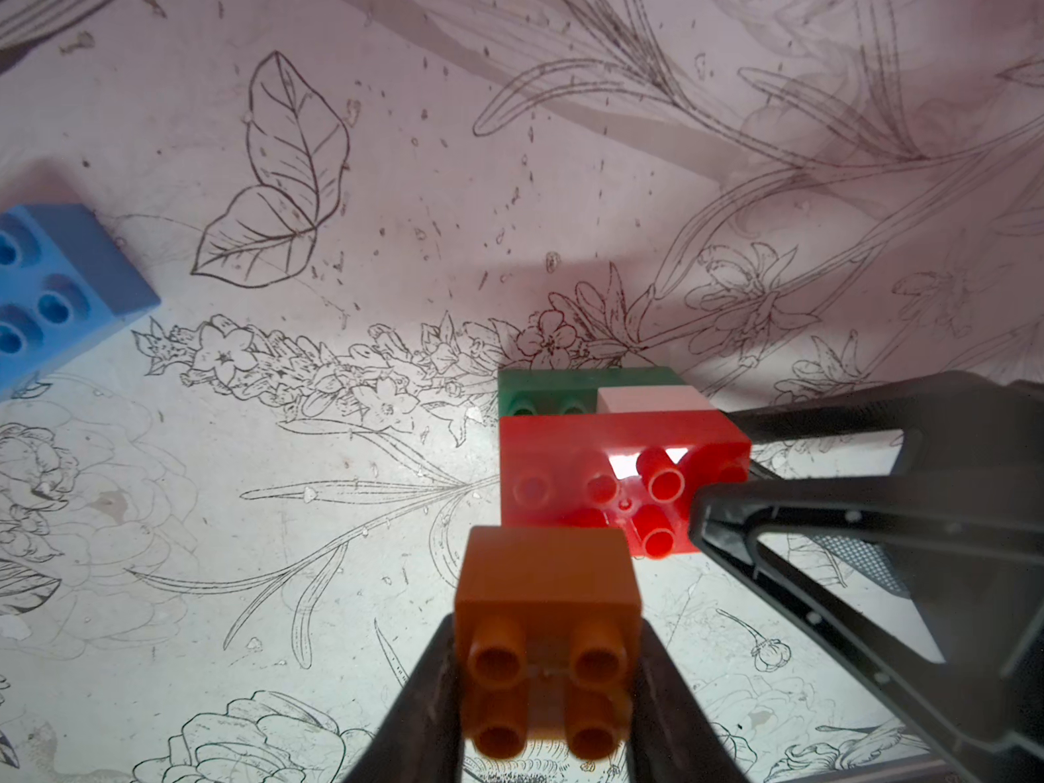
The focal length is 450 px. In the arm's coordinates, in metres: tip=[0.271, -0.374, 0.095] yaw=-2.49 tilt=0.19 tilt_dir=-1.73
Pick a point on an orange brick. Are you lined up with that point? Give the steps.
Orange brick: pixel (546, 583)
Where the gripper would land: (550, 643)
Error right in the image ≈ -0.003 m
Error up in the image ≈ 0.025 m
Image right, in the arm's axes = (cos(yaw), sin(yaw)) = (cos(-2.49), sin(-2.49)) = (-0.795, -0.606)
Image up, in the arm's axes = (-sin(yaw), cos(yaw)) = (0.606, -0.795)
Move = error right · image right + error up · image up = -0.003 · (-0.795, -0.606) + 0.025 · (0.606, -0.795) = (0.018, -0.018) m
Goal = tip + move = (0.271, -0.374) + (0.018, -0.018) = (0.289, -0.392) m
Distance to move = √(0.018² + (-0.018)²) = 0.025 m
Lined up (within 0.02 m)? 0.025 ≥ 0.02, so no
